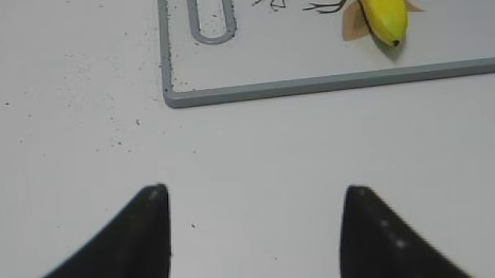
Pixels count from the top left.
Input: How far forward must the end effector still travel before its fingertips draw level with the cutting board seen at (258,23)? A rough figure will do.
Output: 14 in.
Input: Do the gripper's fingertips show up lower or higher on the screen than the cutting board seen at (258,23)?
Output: Lower.
